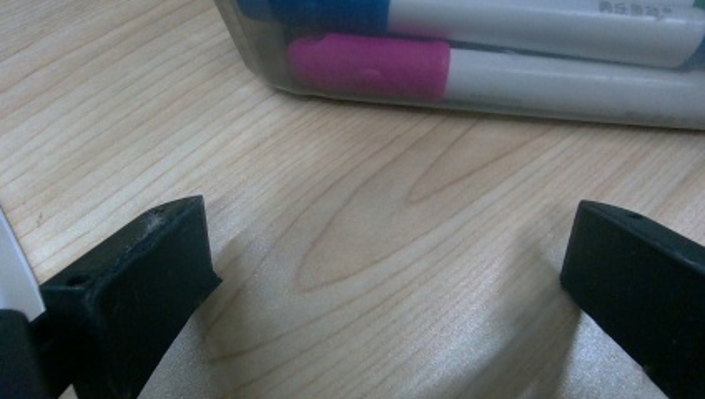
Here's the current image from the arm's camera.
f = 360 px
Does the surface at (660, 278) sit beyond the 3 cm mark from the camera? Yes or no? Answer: Yes.
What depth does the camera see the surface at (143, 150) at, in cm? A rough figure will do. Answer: About 11 cm.
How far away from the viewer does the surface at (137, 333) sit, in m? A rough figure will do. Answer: About 0.06 m.
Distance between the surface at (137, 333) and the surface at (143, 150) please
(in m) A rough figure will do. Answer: About 0.07 m.
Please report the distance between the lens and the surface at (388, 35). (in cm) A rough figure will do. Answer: About 10 cm.
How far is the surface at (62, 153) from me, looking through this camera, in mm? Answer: About 113 mm.
